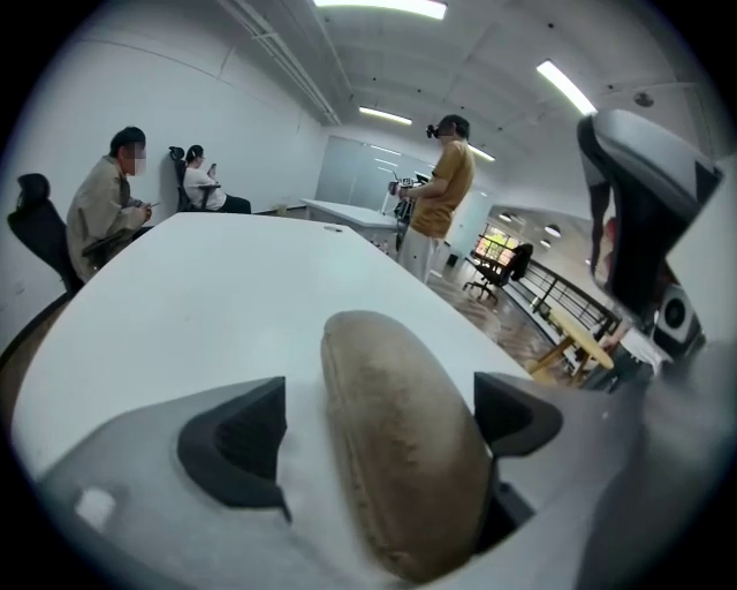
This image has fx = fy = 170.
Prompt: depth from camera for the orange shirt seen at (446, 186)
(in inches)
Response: 33.3 in.

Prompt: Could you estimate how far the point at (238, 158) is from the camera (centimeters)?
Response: 181.4 cm.

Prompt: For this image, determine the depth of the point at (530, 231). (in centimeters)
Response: 477.9 cm.

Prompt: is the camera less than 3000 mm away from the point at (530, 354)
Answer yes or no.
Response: Yes.

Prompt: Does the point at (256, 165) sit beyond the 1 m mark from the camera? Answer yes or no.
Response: Yes.

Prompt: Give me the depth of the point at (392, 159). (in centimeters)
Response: 396.5 cm.

